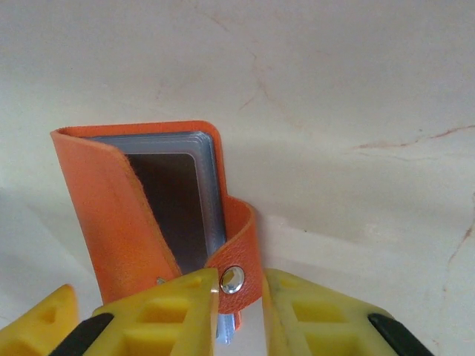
1. Need the left-right offset of the silver snap button at [233, 279] wrt the fingertips. In mm, please.
Looks like 2 millimeters left.
